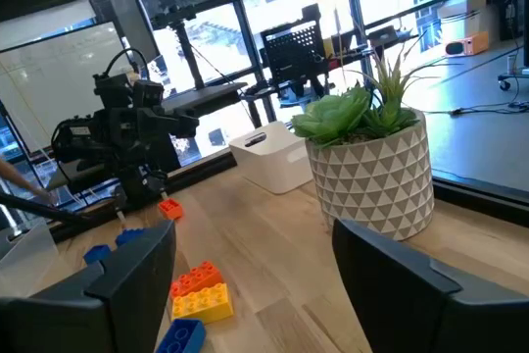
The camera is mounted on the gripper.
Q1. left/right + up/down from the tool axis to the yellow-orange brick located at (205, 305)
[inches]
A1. The move is 1.3 inches to the left and 7.5 inches down.

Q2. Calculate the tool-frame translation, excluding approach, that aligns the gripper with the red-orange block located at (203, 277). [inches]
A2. Shift 1.6 inches to the left and 7.6 inches down.

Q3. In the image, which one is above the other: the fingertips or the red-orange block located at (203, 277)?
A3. In the image, the fingertips are above the red-orange block located at (203, 277).

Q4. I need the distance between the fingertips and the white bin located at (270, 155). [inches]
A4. About 17.0 inches.

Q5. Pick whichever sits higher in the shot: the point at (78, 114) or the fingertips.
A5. In the shot, the point at (78, 114) appears higher than the fingertips.

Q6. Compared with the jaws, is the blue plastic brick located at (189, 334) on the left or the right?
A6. Left, that's it.

